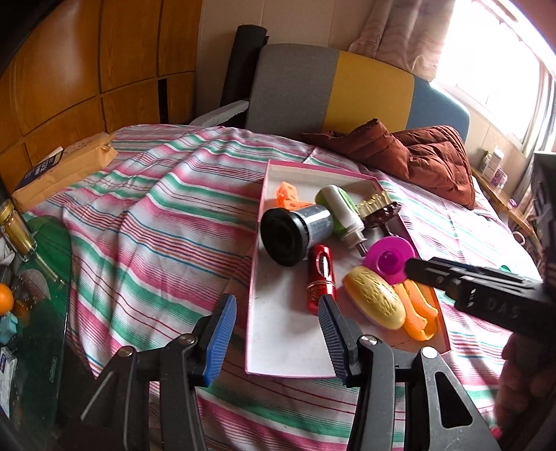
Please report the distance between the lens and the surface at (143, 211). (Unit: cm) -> 24.7 cm
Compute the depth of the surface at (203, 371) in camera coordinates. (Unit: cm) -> 6.3 cm
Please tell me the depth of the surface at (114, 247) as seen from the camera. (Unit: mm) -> 202 mm
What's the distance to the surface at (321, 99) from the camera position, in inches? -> 30.9 in
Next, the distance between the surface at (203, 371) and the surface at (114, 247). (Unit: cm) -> 22.1 cm
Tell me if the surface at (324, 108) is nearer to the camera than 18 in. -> no
